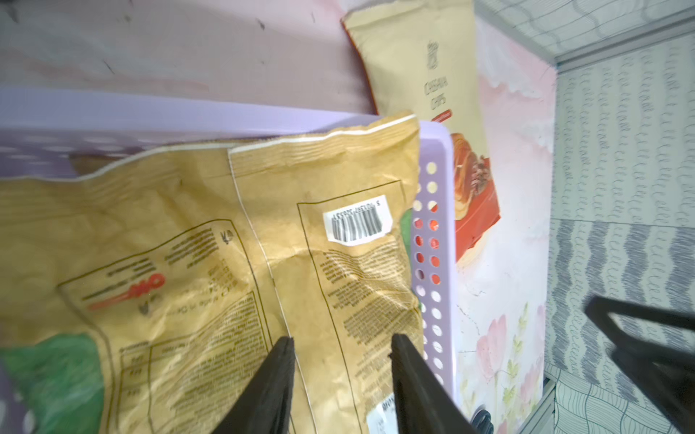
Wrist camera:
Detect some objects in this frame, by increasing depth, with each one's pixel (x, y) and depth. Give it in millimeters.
yellow chip bag: [144, 292]; 99 mm
lavender plastic basket: [419, 223]; 220 mm

